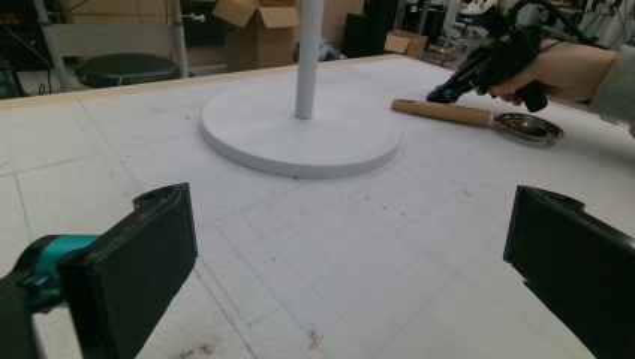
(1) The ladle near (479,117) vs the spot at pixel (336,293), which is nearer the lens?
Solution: The spot at pixel (336,293).
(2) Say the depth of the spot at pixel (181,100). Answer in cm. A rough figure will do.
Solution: 39 cm.
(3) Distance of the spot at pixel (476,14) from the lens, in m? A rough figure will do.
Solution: 0.37 m.
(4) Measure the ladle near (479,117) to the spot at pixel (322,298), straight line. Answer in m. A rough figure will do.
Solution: 0.34 m.
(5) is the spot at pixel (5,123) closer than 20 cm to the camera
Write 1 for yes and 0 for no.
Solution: 0
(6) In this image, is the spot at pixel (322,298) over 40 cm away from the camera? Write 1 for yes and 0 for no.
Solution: 0
